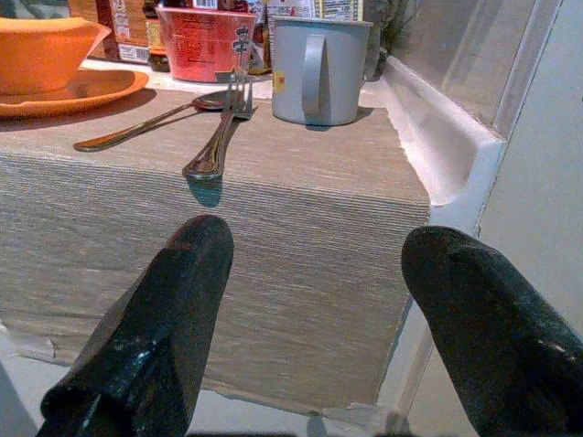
camera to the surface at (317, 224) distance pls
(Unit: millimeters) No need to be exact. Answer: 205 millimeters
How long would a straight line from the surface at (7, 279) to the surface at (278, 359) be, in millimeters? No need to be exact. Answer: 206 millimeters
Estimate how far from the lens the surface at (7, 279) is. (Unit: millimeters) No need to be exact. Answer: 276 millimeters
Does the surface at (426, 91) or the surface at (203, 314) sit farther from the camera? Answer: The surface at (426, 91)
